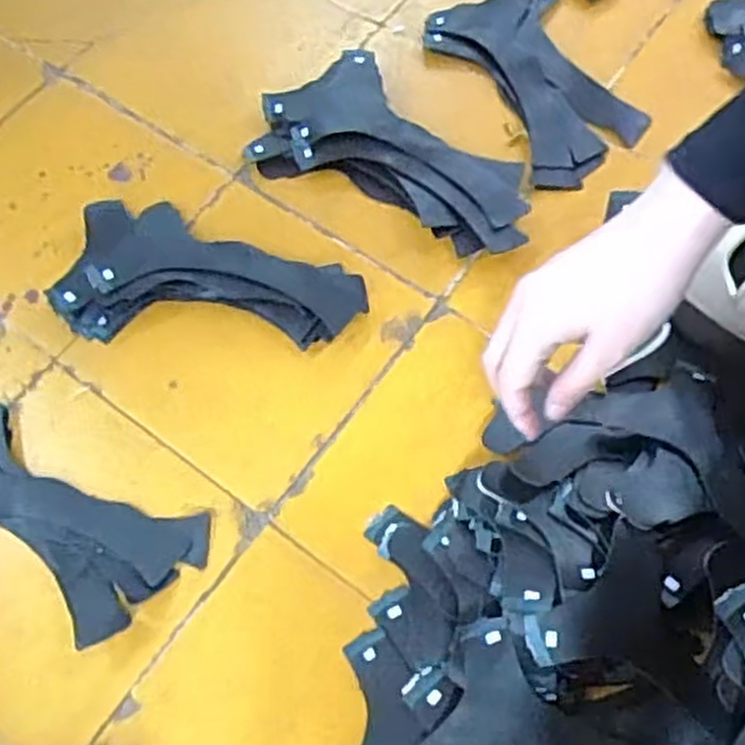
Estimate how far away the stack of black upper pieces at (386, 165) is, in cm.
61.4
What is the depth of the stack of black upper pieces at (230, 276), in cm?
58.2
